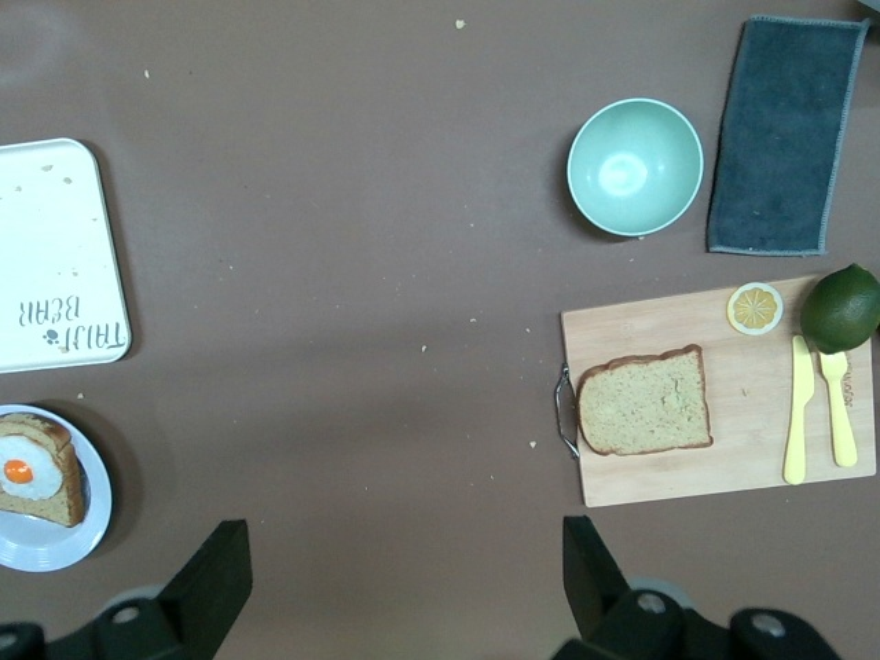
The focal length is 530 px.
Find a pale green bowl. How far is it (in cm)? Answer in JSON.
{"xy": [637, 151], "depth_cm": 56.6}
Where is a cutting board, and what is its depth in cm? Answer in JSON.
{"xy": [747, 367], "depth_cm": 59.1}
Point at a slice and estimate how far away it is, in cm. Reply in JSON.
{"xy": [640, 402], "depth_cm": 60.6}
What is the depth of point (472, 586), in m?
0.670
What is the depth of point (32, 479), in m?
0.636
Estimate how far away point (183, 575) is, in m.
0.118
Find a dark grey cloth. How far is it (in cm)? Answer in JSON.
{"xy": [784, 124], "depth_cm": 55.8}
